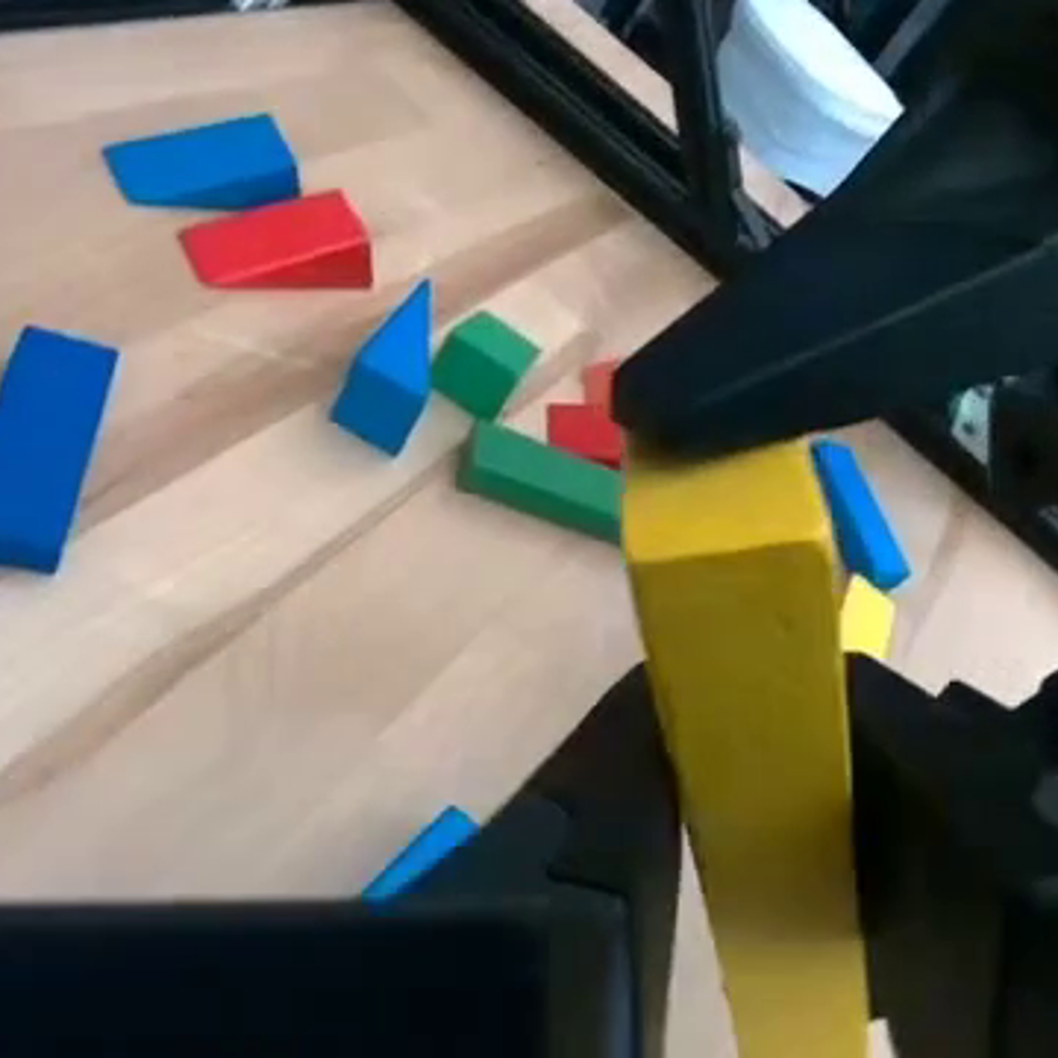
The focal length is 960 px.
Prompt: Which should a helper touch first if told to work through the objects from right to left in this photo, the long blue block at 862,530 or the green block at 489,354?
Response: the long blue block

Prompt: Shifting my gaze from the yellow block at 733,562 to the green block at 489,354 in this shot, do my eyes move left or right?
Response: left

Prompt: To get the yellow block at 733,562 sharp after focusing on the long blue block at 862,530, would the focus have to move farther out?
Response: no

